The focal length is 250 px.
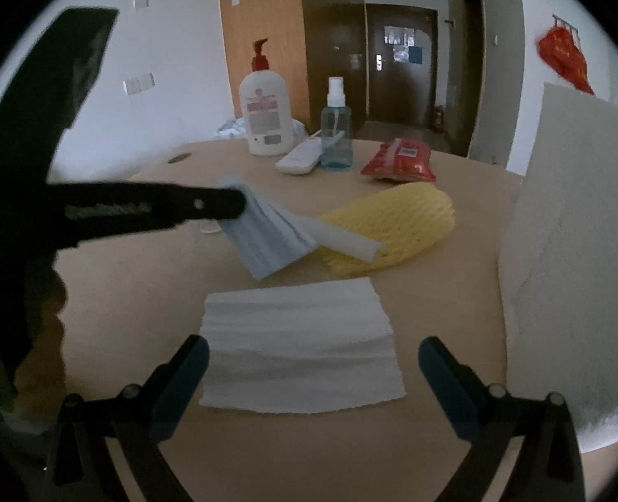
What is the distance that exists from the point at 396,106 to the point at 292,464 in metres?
4.078

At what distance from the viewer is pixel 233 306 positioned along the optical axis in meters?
0.170

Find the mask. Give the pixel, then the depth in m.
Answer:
(263, 236), 0.164 m

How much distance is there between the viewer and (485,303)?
6.05 inches

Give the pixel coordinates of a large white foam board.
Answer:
(571, 253)

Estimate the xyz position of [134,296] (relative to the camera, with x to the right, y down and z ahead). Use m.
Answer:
(-0.158, 0.039, 0.184)

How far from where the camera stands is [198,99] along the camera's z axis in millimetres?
1246

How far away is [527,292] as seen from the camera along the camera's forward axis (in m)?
0.112

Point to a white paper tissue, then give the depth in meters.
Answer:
[300,347], 0.143 meters

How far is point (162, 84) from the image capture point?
3.153ft

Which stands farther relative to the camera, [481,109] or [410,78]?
[410,78]

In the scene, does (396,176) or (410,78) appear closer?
(396,176)

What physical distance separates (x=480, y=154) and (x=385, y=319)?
2.083m

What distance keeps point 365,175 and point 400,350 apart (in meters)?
0.238

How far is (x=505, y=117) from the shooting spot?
1.041 metres

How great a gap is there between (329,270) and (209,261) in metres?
0.106

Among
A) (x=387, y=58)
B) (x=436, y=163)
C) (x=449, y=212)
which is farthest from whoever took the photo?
(x=387, y=58)

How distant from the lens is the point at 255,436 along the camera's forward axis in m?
0.104

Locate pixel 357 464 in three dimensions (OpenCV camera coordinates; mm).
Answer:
(24, 105, 89)

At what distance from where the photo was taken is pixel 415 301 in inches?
6.42
